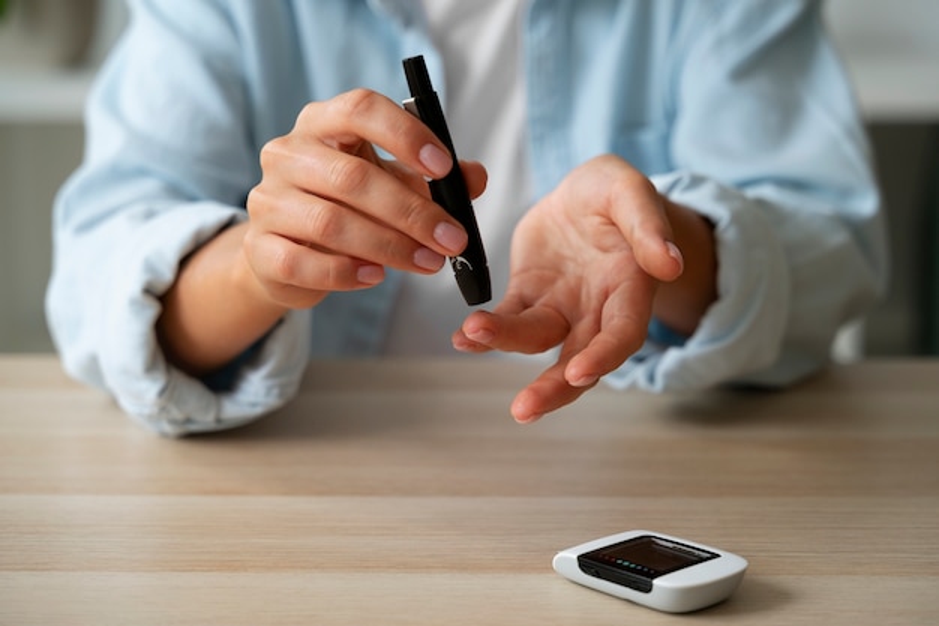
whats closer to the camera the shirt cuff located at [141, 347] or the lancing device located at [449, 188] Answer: the lancing device
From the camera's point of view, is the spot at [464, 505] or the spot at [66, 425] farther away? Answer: the spot at [66, 425]
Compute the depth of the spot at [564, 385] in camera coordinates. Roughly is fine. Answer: approximately 71 cm
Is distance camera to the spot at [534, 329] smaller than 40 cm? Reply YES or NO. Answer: NO
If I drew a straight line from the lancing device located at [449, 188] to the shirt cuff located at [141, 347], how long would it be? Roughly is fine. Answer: approximately 19 cm
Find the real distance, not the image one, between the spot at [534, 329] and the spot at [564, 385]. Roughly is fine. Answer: approximately 4 cm
